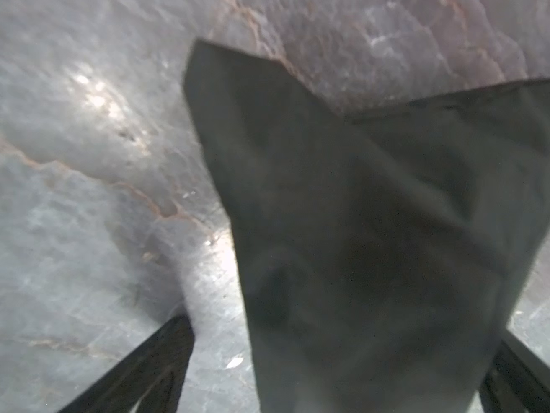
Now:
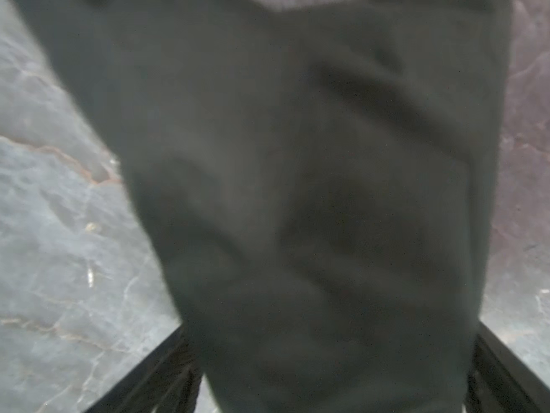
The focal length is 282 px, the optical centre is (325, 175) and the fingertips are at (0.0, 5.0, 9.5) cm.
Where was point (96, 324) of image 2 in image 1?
[132, 344]
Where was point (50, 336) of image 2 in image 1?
[80, 356]
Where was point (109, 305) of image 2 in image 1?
[150, 326]
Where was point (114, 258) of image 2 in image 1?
[165, 284]
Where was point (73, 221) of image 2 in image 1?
[131, 250]
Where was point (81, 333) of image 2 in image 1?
[114, 353]
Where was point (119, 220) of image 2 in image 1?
[178, 250]
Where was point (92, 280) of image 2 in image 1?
[138, 304]
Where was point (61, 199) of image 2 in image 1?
[123, 230]
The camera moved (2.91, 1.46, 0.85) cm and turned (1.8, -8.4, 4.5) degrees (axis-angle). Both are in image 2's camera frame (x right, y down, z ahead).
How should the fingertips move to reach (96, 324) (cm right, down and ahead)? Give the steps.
Match in image 1: (132, 344)
Lens distortion: small
With the camera's turn undone = (132, 344) rotated by (-1.8, 8.4, -4.5) degrees = (197, 354)
Parallax in x = 197 - 96 = 101 px
Pixels from centre = 197 - 325 = -128 px
Depth = (focal length × move right - pixels from centre × move ahead) / parallax = (282 × 2.91 - (-128) × 0.85) / 101 = (820.62 - (-108.8)) / 101 = 929.42 / 101 = 9.2 cm
Right of the camera ≈ -7.5 cm
Down from the camera ≈ 4.6 cm
Offset = (right, down, depth) - fingertips = (-7.5, 4.6, 9.2) - (0.0, 5.0, 9.5) = (-7.5, -0.4, -0.3) cm
Is that point where the fingertips would close? no
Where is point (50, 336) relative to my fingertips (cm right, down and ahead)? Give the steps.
Match in image 1: (80, 356)
Lens distortion: small
With the camera's turn undone = (80, 356) rotated by (-1.8, 8.4, -4.5) degrees = (154, 365)
Parallax in x = 154 - 50 = 104 px
Pixels from centre = 154 - 325 = -171 px
Depth = (focal length × move right - pixels from centre × move ahead) / parallax = (282 × 2.91 - (-171) × 0.85) / 104 = (820.62 - (-145.35)) / 104 = 965.97 / 104 = 9.3 cm
Right of the camera ≈ -9.1 cm
Down from the camera ≈ 5.0 cm
Offset = (right, down, depth) - fingertips = (-9.1, 5.0, 9.3) - (0.0, 5.0, 9.5) = (-9.1, 0.0, -0.2) cm
Is that point where the fingertips would close? no
